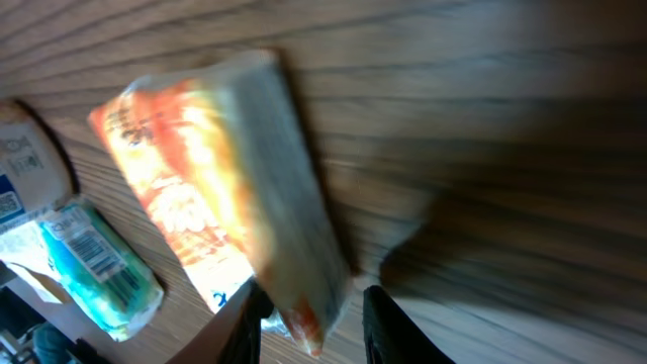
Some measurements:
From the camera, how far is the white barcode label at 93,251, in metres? 0.178 metres
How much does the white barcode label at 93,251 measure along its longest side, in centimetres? 2.9 centimetres
